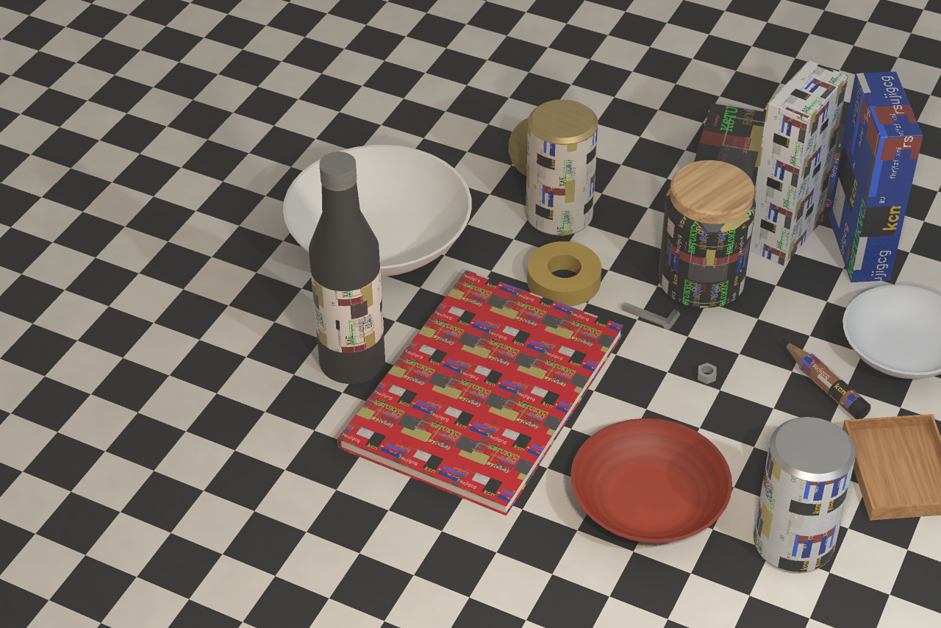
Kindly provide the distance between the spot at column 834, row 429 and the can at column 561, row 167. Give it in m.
0.4
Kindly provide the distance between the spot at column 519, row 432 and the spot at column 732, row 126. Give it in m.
0.5
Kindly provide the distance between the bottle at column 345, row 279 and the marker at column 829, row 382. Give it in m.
0.4
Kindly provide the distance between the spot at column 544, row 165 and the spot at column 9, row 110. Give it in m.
0.6
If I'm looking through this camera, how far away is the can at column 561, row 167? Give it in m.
1.6
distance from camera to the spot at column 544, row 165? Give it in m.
1.7
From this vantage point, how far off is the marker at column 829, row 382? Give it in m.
1.5
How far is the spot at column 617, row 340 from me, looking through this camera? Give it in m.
1.6
